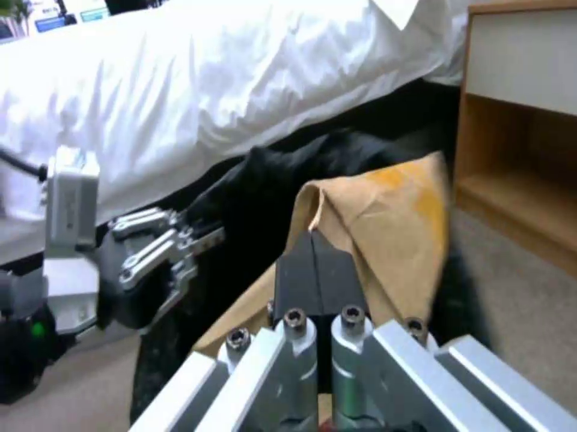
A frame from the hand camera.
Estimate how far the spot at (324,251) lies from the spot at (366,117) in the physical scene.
29.1in
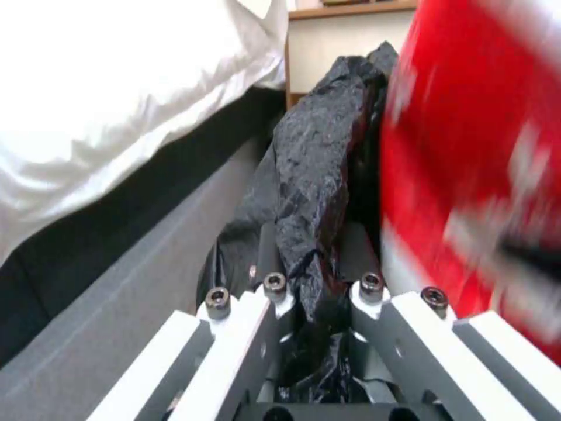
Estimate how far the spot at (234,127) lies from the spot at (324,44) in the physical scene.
11.4in
